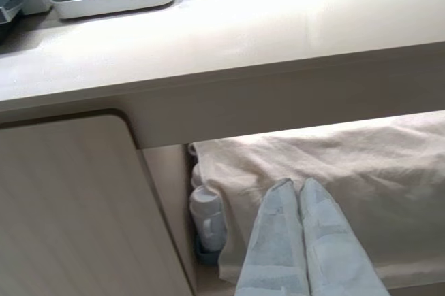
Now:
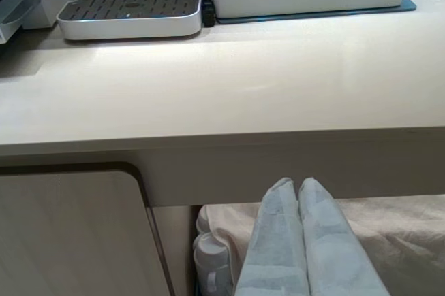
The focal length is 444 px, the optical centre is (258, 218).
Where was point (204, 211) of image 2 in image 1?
[197, 167]
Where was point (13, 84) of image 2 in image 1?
[20, 57]
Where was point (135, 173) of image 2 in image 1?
[124, 116]
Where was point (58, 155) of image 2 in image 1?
[59, 106]
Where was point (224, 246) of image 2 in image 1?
[216, 195]
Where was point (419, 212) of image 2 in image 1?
[390, 152]
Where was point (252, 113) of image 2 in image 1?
[215, 57]
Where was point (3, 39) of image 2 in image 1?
[7, 19]
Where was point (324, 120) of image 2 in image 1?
[275, 56]
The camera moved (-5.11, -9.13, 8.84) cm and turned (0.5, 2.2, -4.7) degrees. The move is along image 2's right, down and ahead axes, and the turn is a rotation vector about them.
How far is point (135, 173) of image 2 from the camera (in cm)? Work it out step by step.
Match in image 1: (124, 116)
Lens distortion: small
Without the rotation = (124, 116) rotated by (-0.5, -2.2, 4.7) degrees = (114, 107)
Disparity in y = 107 - 173 = -66 px
Pixels from centre = 107 - 218 = -111 px
Depth = (focal length * move down - pixels from centre * move ahead) / disparity = (444 * (-9.13) - (-111) * 8.84) / (-66) = (-4053.72 - (-981.24)) / (-66) = -3072.48 / (-66) = 46.6 cm
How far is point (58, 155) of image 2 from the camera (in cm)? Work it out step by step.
Match in image 1: (59, 106)
Lens distortion: small
Without the rotation = (59, 106) rotated by (-0.5, -2.2, 4.7) degrees = (49, 91)
Disparity in y = 91 - 155 = -64 px
Pixels from centre = 91 - 218 = -127 px
Depth = (focal length * move down - pixels from centre * move ahead) / disparity = (444 * (-9.13) - (-127) * 8.84) / (-64) = (-4053.72 - (-1122.68)) / (-64) = -2931.04 / (-64) = 45.8 cm
